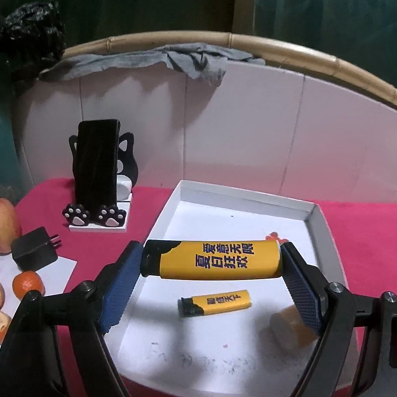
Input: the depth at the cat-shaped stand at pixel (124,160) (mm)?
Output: About 330mm.
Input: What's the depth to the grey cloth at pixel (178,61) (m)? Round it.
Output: About 0.27m.
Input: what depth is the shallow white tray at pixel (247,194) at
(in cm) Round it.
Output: About 35cm.
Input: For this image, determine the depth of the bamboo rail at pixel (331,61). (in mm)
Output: About 269mm.
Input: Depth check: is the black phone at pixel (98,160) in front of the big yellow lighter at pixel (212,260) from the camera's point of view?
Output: Nope.
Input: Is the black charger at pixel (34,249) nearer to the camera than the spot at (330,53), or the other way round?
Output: The black charger at pixel (34,249).
